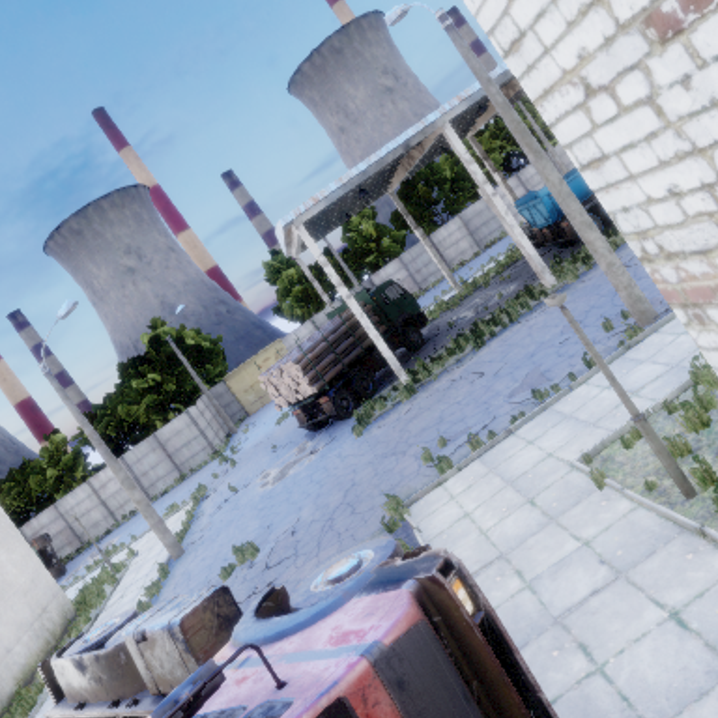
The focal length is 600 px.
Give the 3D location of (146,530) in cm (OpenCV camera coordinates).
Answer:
(-1160, 918, 3220)

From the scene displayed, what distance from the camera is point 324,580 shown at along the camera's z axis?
6186 millimetres

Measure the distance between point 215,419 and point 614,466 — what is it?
130ft

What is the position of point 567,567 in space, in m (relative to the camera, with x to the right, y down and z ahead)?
(2.87, 2.88, 8.84)

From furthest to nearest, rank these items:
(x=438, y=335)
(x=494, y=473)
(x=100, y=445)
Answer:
(x=438, y=335) > (x=100, y=445) > (x=494, y=473)

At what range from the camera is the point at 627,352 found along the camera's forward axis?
1425 centimetres

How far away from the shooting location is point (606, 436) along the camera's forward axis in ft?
36.6

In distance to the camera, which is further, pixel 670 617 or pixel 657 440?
pixel 657 440

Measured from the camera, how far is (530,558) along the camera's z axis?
9.62m

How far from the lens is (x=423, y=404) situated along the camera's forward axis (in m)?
20.7

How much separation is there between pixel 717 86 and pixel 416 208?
156 ft

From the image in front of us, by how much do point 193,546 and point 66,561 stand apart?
73.3 feet

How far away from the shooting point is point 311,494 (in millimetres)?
19488

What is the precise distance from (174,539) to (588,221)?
59.1 feet

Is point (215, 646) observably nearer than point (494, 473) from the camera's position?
Yes

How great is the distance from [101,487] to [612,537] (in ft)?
126

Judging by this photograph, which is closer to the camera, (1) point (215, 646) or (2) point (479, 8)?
(2) point (479, 8)

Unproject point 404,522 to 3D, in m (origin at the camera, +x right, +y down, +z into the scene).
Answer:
(0.93, 3.52, 13.43)

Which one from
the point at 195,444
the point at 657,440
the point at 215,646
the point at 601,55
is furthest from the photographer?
the point at 195,444

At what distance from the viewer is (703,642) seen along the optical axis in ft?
21.7

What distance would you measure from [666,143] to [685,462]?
6.28 m

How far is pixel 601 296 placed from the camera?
759 inches

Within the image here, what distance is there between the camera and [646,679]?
664 cm
